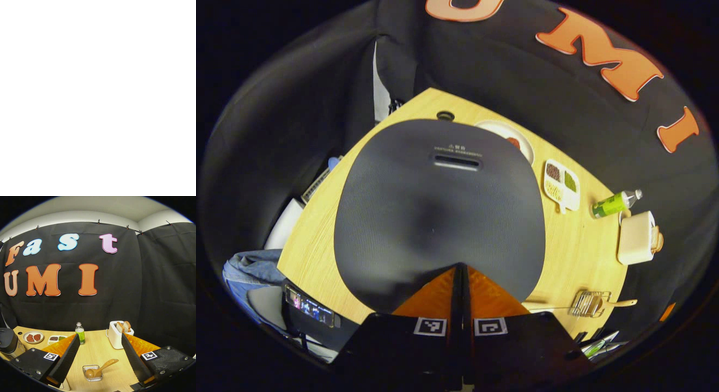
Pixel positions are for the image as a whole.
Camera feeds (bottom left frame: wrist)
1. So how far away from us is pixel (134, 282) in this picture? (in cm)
It's 84.3 centimetres away.
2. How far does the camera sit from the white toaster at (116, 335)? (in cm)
44.3 centimetres, roughly.
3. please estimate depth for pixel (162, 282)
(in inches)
I'd estimate 25.5 inches.
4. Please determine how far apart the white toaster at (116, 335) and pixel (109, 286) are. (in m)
Somewhere around 0.484 metres.
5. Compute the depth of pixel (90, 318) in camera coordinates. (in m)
About 0.773 metres from the camera.
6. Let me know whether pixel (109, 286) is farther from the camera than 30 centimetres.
Yes.
